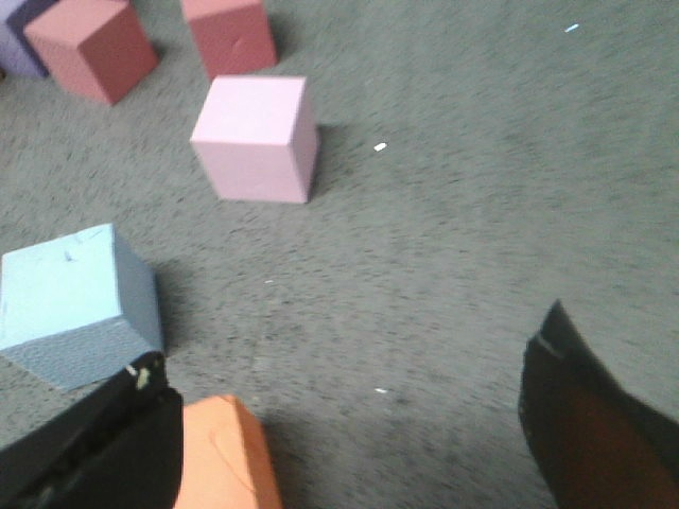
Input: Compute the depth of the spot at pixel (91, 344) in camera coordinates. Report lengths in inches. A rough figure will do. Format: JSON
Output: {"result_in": 11}
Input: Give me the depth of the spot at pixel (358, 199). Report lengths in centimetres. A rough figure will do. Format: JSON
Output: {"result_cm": 36}
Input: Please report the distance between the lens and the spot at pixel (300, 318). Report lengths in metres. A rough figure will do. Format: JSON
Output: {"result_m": 0.32}
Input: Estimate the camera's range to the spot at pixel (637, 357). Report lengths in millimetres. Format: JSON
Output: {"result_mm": 284}
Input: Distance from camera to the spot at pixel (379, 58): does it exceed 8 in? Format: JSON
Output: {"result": true}
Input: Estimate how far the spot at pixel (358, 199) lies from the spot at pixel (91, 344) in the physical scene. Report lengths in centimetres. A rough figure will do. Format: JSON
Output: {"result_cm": 19}
